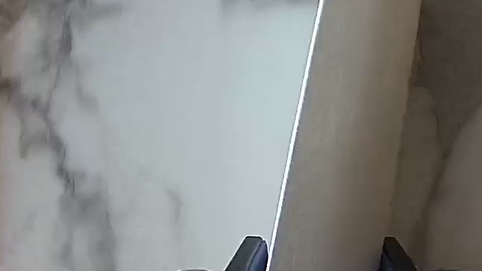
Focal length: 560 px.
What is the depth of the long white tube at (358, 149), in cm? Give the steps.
Real span ≈ 2.6 cm
Edge pixels: (292, 137), (398, 157)
Apparent span = √((398 − 292)² + (157 − 137)²) = 108 px
Depth = focal length × real span / apparent span = 560 × 2.6 / 108 = 13.5 cm
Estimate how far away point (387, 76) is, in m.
0.137
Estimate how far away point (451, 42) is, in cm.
18.8
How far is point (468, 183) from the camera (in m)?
0.173
